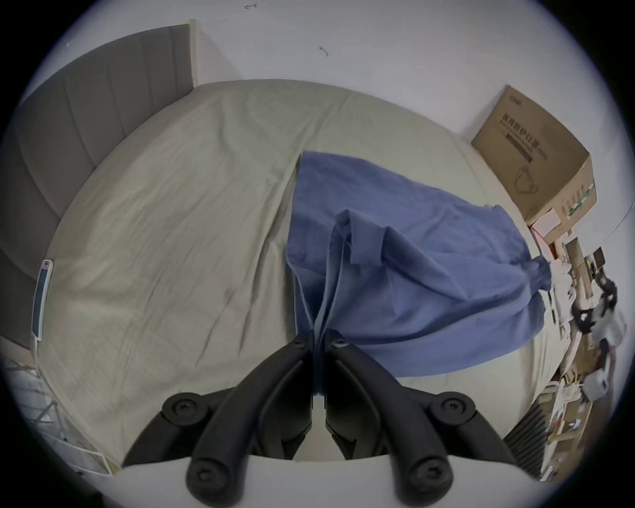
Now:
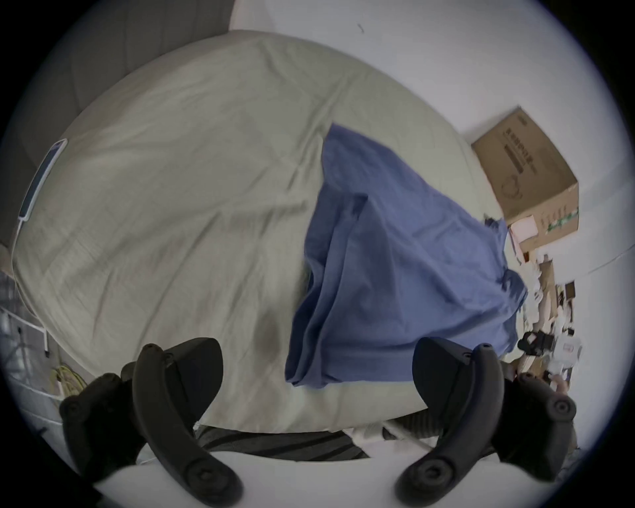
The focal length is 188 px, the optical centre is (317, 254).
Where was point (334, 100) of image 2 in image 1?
[290, 168]
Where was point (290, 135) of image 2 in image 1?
[228, 264]
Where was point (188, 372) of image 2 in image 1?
on the gripper
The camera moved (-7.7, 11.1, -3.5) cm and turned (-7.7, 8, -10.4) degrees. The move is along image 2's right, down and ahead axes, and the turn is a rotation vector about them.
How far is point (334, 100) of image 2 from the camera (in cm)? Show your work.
Same point in image 1: (290, 168)
Lens distortion: too large to triangulate
Estimated depth ≈ 26.2 cm
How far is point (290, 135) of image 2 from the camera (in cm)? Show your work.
Same point in image 1: (228, 264)
Lens distortion: too large to triangulate
Estimated depth ≈ 19.3 cm
